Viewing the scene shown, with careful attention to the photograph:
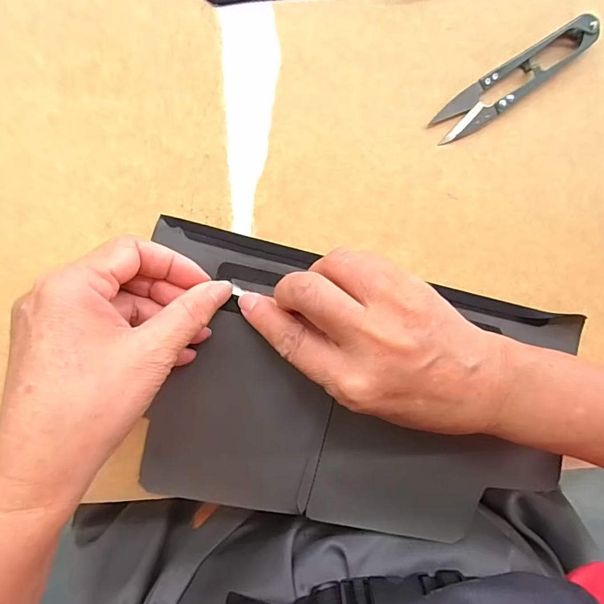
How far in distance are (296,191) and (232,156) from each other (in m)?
0.041

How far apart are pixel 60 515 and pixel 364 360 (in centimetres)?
14.1

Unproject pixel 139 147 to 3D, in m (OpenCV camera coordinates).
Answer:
(-0.092, -0.087, 0.246)

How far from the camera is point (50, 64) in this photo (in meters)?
0.240

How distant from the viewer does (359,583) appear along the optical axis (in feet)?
0.852

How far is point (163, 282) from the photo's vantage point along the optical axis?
242 mm

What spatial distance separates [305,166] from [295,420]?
154mm

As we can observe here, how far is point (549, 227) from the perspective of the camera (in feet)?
0.843

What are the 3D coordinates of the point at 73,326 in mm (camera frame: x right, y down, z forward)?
(-97, 10, 185)

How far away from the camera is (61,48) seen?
23.9 centimetres

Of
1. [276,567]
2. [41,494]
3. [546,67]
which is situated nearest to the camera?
[41,494]

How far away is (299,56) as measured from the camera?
24.2 centimetres

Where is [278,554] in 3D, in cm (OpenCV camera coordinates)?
(-1.5, 16.7, 28.2)

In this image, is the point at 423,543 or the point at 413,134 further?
the point at 423,543

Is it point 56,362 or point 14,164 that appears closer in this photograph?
point 56,362

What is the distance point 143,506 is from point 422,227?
331mm

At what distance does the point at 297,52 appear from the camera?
9.52 inches

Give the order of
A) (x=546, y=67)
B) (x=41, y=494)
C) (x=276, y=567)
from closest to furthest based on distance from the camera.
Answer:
1. (x=41, y=494)
2. (x=546, y=67)
3. (x=276, y=567)

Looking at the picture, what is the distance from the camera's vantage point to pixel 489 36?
9.61 inches

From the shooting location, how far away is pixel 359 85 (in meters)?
0.244

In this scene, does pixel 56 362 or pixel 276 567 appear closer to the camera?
pixel 56 362

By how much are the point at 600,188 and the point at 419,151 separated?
0.115 metres

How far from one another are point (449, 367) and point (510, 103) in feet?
0.521
